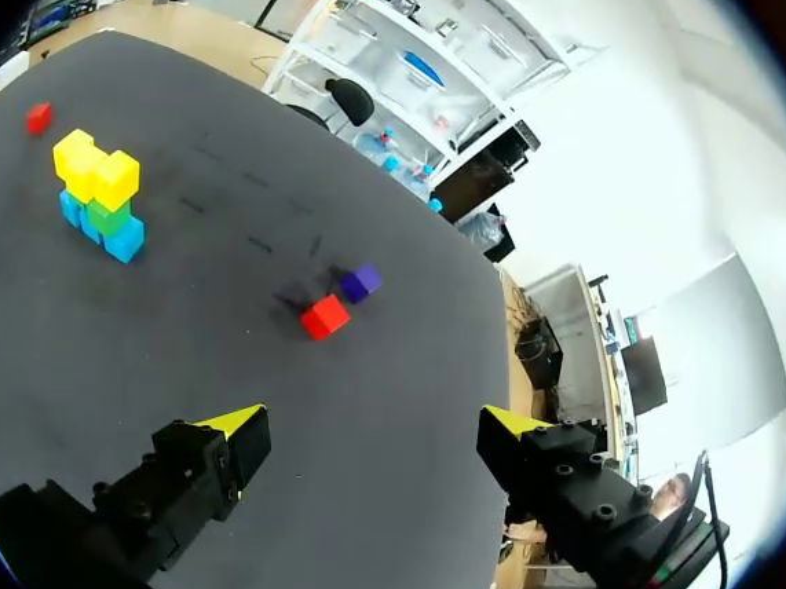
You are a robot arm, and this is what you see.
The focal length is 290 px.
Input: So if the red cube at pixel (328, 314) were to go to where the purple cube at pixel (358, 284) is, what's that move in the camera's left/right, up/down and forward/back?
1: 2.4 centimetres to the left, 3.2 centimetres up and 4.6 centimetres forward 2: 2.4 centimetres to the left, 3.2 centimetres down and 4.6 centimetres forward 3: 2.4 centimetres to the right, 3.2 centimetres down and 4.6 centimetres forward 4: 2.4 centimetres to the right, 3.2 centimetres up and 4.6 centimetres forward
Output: 4
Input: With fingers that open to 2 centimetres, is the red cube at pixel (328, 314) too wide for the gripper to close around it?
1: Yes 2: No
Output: 1
